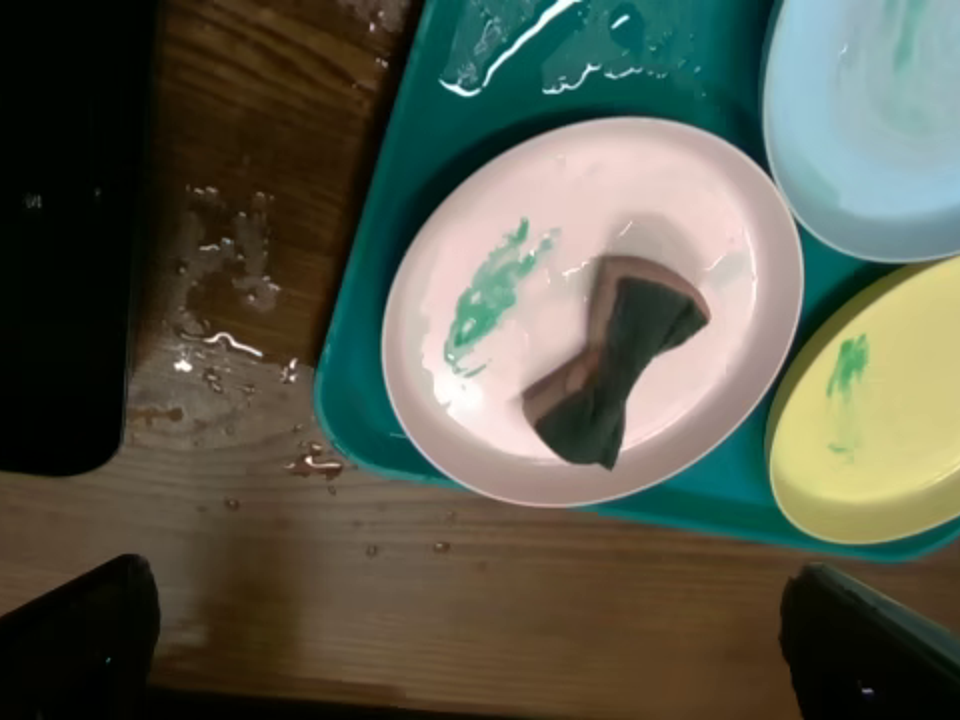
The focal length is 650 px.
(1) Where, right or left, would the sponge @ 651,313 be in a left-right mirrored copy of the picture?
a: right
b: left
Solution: b
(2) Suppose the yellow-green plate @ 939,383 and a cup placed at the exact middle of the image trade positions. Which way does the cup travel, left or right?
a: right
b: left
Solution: a
